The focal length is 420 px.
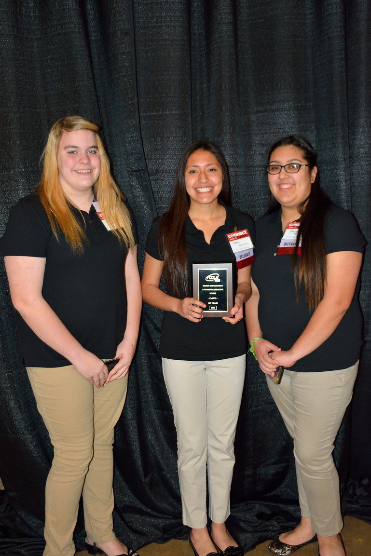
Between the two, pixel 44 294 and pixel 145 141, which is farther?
pixel 145 141

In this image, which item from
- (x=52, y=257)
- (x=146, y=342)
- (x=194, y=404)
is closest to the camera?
(x=52, y=257)

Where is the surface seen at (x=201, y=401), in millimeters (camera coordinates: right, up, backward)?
(73, -550, -1887)

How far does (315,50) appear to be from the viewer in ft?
6.97

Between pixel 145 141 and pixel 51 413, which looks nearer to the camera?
pixel 51 413

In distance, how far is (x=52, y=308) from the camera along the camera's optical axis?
1616 millimetres

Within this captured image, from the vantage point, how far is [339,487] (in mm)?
2218

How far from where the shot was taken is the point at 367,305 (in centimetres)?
228

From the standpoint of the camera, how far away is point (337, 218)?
5.47 feet

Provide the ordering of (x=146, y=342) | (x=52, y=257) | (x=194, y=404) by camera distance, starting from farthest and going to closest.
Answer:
(x=146, y=342)
(x=194, y=404)
(x=52, y=257)

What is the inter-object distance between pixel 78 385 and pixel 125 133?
4.02ft

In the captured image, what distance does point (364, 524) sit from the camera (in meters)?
2.16

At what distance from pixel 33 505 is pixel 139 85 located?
221 cm

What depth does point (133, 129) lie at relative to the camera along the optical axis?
6.82 ft

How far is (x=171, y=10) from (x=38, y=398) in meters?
1.86

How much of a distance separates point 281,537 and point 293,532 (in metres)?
0.06

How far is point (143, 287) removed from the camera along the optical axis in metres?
1.96

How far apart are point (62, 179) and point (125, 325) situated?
0.67m

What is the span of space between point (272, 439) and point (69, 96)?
2.10m

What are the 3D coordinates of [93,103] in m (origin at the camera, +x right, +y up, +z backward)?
(-0.44, 0.84, -2.05)

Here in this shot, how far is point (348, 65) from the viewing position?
6.91 ft

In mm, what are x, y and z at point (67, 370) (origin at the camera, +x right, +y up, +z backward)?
(-458, -359, -1642)
